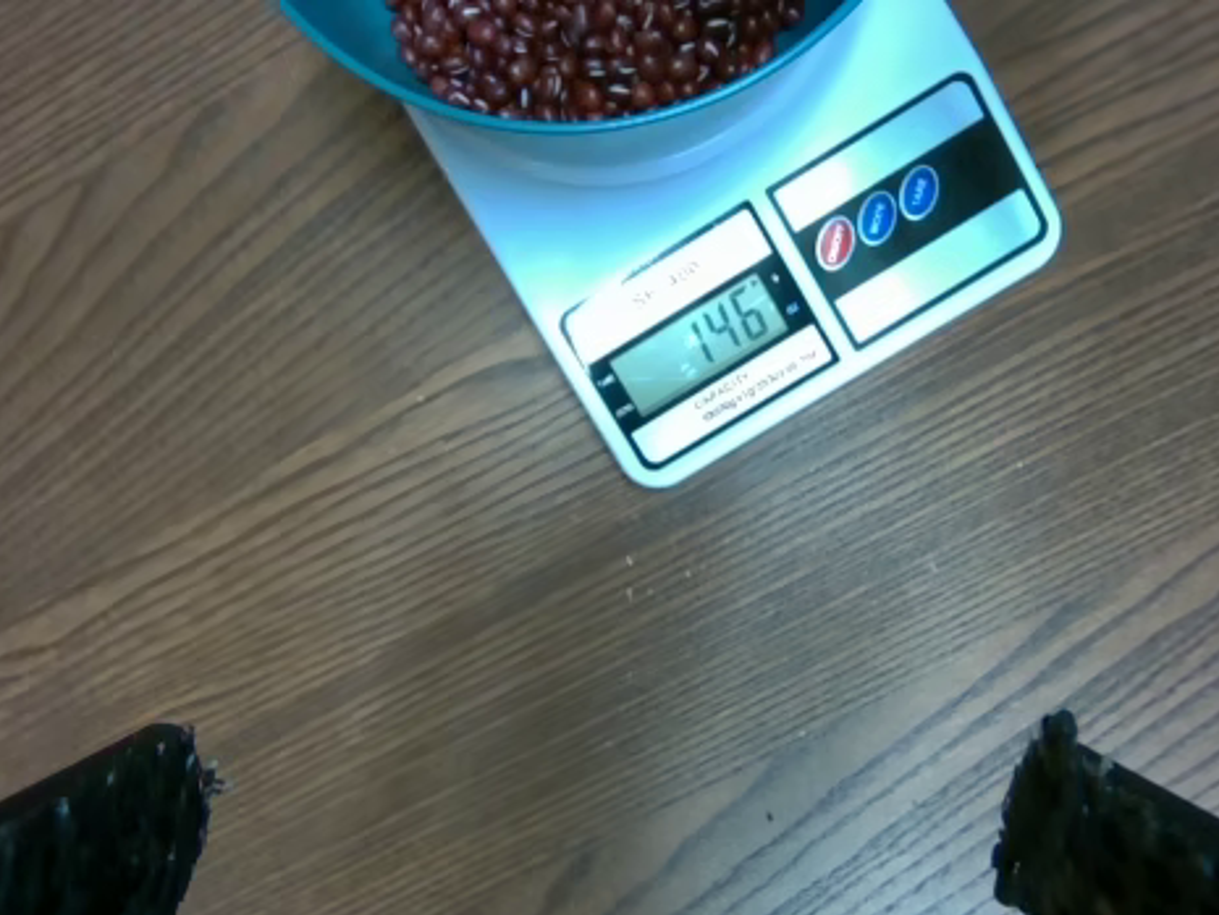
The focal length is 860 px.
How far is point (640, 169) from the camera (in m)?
0.251
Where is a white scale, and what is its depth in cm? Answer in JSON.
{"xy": [724, 279], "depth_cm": 25.6}
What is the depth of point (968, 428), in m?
0.273
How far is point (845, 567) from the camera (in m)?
0.277
